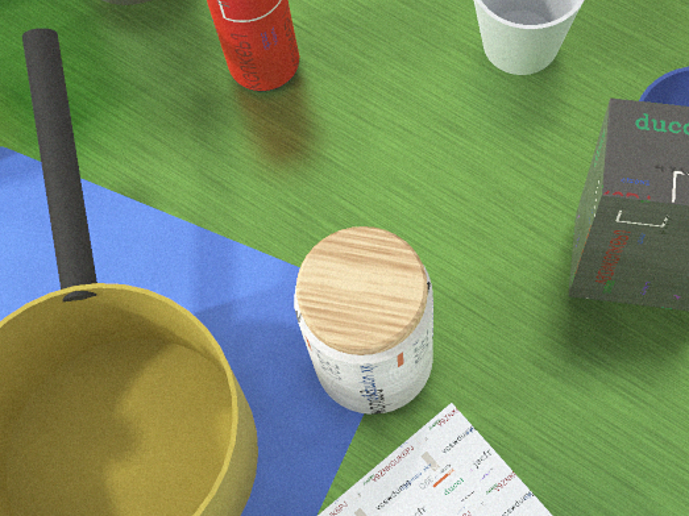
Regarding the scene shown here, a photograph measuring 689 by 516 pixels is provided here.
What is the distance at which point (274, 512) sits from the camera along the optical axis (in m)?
0.704

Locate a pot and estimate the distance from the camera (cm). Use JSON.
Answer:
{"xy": [94, 407], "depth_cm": 73.5}

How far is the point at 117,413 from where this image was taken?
0.732 metres

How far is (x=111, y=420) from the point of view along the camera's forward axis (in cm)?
73.1

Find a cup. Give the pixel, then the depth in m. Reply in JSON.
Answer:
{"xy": [526, 5], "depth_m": 0.823}

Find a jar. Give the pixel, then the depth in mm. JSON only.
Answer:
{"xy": [366, 319], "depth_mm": 601}

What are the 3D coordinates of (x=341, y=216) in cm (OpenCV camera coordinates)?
(-0.2, -2.9, 77.9)

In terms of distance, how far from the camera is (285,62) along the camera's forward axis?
2.610 ft

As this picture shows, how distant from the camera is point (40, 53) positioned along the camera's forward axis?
0.700 m

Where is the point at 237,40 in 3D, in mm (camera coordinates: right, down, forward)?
(-72, -147, 757)

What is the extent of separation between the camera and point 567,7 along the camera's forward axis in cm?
78.6

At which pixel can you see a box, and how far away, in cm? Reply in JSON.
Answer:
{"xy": [679, 204], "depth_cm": 59.0}

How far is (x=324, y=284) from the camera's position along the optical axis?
0.610m

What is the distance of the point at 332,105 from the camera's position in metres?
0.813
